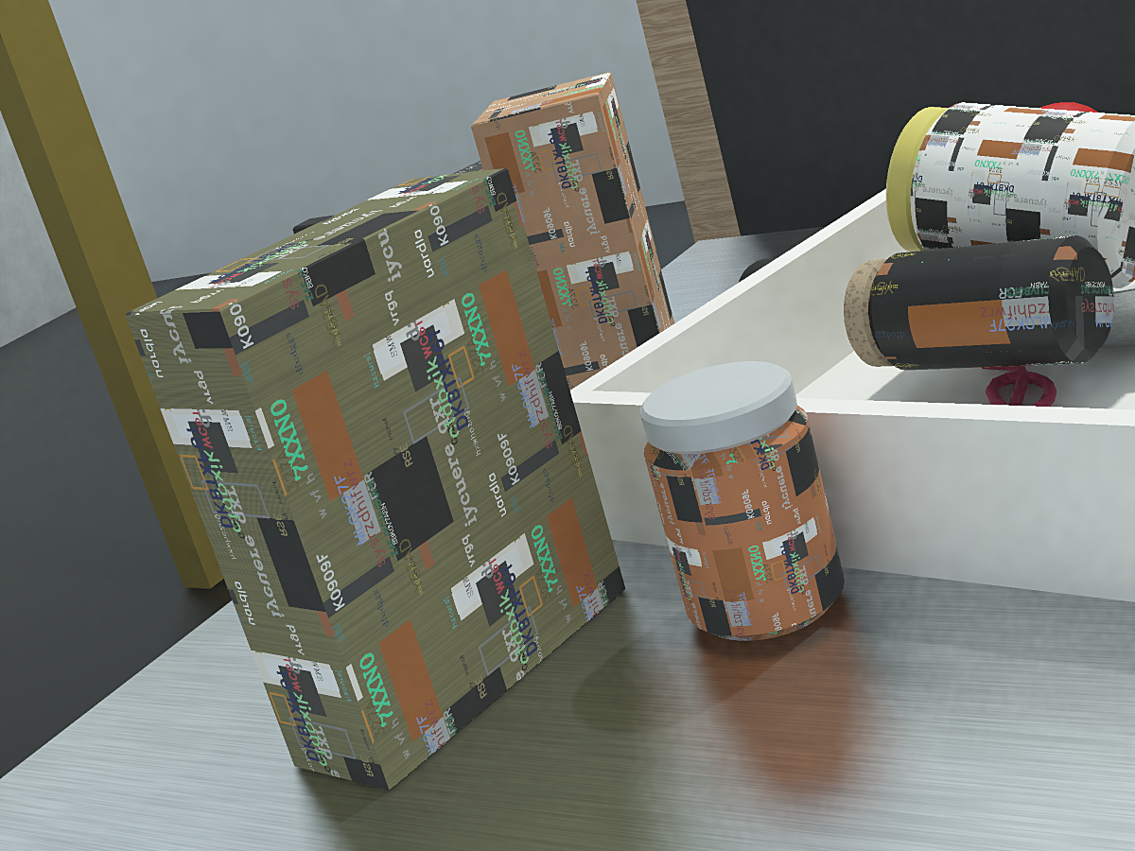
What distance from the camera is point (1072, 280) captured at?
0.74m

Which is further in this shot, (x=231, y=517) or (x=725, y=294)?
(x=725, y=294)

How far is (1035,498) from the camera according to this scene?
2.029ft

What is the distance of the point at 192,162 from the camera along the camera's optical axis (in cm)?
497.1

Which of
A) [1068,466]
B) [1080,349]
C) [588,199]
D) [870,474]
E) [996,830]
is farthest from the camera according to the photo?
[588,199]

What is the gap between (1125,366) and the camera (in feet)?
2.68

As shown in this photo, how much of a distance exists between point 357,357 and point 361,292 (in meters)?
0.03

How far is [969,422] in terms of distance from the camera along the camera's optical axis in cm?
62.3

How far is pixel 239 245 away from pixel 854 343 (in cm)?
440.5

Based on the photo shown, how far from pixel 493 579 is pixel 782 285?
30.5cm

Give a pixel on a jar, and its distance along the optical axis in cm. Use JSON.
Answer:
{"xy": [742, 500], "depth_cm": 62.9}

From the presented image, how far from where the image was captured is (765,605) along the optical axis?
2.117 ft

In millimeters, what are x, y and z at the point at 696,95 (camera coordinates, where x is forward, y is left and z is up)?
(2211, -180, 459)

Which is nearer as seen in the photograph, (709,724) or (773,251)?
(709,724)

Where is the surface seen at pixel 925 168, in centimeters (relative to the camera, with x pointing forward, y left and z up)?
(82.0, -18.5, 13.3)

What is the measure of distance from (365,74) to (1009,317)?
401.4cm

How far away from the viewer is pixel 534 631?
686mm

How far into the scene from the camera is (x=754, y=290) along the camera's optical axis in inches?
34.21
